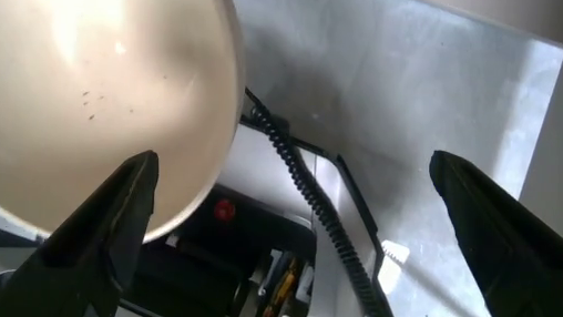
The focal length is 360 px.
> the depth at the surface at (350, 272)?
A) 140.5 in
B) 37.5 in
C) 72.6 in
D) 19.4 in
D
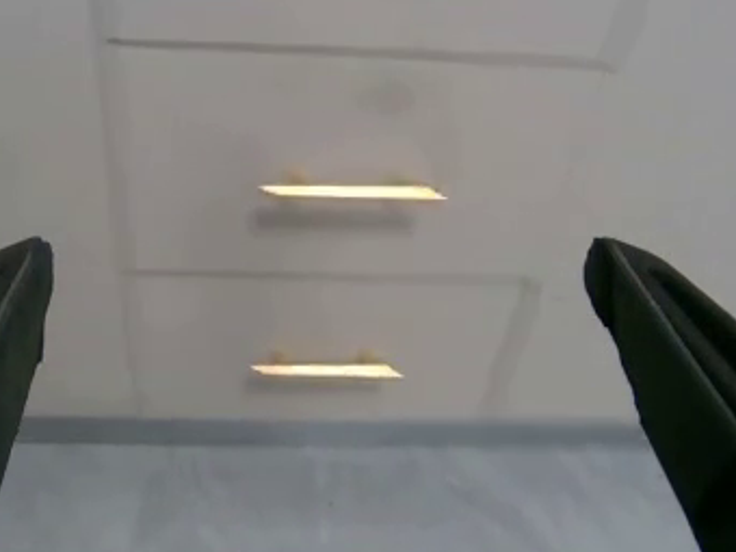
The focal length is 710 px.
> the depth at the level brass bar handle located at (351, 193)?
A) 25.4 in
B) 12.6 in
A
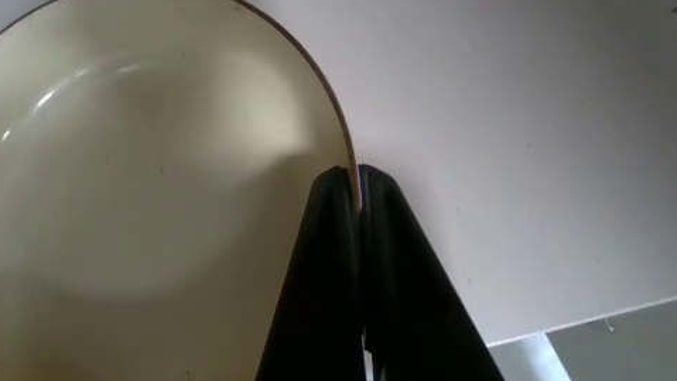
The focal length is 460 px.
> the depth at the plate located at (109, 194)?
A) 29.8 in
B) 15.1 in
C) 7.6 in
C
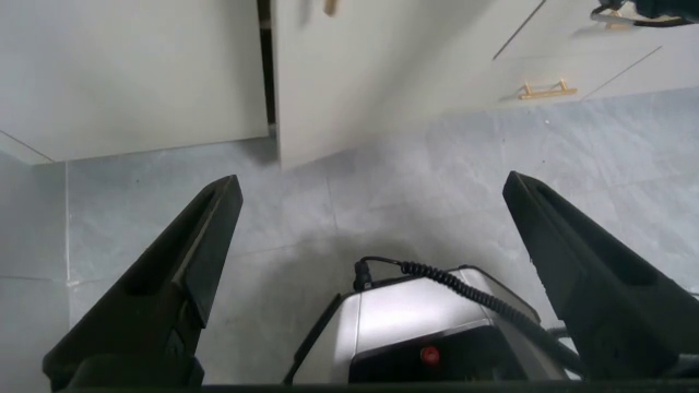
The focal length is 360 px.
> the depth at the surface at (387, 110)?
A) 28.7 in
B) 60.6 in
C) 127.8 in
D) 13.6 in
A
